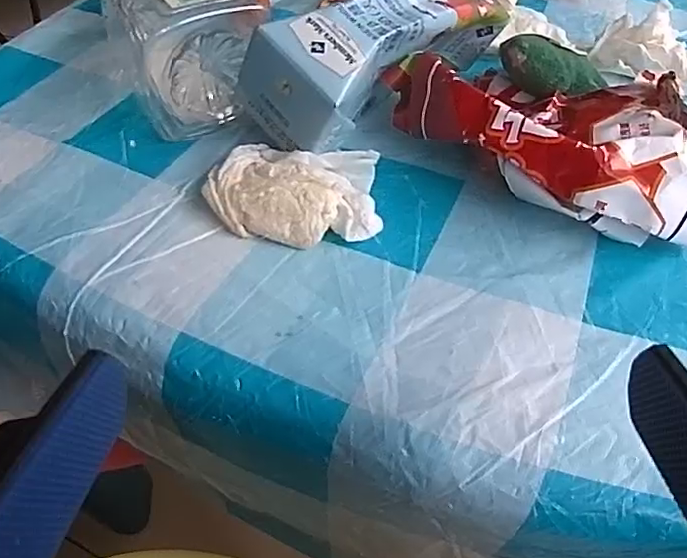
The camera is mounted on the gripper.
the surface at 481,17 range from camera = 24.3 cm
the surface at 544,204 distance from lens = 20.8 cm
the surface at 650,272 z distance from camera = 19.9 cm
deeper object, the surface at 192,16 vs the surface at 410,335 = the surface at 192,16
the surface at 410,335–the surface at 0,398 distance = 25.4 cm
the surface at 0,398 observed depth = 30.6 cm
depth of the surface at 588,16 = 35.8 cm
